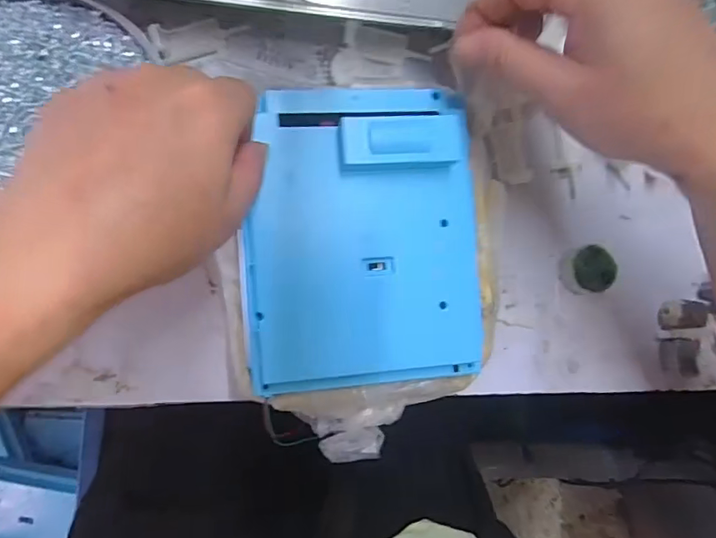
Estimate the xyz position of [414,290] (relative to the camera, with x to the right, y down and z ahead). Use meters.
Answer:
(0.030, 0.012, 0.279)

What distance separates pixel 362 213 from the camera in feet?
0.890

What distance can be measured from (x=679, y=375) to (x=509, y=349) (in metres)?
0.123

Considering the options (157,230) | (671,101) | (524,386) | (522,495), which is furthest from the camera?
(522,495)

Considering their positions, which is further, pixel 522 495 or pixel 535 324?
pixel 522 495

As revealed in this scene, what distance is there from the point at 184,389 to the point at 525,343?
22.8 cm

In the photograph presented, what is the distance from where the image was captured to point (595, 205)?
36.6 centimetres

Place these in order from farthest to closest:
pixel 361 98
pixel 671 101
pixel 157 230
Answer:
pixel 361 98 → pixel 671 101 → pixel 157 230

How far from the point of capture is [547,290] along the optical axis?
0.358m

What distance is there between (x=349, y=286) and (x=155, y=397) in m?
0.143

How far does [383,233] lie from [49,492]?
61.8cm

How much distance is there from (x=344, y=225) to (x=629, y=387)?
0.820 ft

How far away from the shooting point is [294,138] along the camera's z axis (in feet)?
0.872

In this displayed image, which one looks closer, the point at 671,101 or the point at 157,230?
the point at 157,230

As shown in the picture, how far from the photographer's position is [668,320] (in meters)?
0.369

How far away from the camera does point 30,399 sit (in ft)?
0.955

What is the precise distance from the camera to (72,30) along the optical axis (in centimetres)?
27.9

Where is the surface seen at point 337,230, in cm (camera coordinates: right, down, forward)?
(-1.1, -2.0, 26.9)

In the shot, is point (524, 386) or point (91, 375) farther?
point (524, 386)

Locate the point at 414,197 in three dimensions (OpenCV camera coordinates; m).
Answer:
(0.030, -0.038, 0.277)

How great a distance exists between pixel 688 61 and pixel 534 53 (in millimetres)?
57

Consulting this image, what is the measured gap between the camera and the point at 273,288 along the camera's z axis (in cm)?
26.3

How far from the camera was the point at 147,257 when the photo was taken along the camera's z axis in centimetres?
17.2
